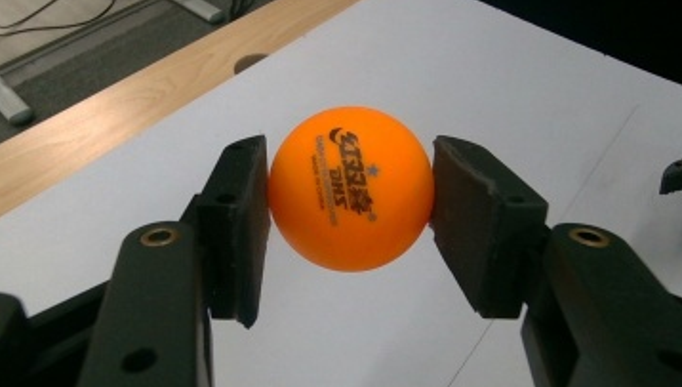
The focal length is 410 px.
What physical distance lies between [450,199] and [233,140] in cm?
27.3

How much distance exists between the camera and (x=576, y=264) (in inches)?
2.79

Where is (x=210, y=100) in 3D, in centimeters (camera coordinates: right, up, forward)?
(-11.9, 8.5, 37.3)

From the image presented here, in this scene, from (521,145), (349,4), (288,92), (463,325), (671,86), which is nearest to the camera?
(463,325)

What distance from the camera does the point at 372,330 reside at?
0.252m

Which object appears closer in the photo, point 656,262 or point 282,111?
point 656,262

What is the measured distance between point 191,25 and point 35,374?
6.054ft

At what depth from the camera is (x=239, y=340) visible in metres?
0.243

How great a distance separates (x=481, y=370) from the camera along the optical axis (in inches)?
9.55

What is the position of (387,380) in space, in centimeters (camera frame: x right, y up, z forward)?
(2.7, -10.7, 23.5)

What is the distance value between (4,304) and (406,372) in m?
0.218

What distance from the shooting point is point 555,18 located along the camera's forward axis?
0.706 meters

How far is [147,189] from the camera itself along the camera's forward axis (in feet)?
1.009

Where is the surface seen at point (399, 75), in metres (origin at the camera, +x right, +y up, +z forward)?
(0.056, 0.115, 0.410)

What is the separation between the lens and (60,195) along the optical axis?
11.81 inches

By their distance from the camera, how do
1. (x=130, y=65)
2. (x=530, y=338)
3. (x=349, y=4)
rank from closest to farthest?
(x=530, y=338) < (x=349, y=4) < (x=130, y=65)

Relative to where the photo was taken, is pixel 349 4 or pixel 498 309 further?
pixel 349 4

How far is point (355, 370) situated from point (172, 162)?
0.690 ft

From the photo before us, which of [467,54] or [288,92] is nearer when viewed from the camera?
[288,92]

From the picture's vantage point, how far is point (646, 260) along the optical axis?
29.8 centimetres

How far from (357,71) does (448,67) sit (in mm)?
93

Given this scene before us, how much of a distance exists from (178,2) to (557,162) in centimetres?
180.9

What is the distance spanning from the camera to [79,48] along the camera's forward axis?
1.534 metres
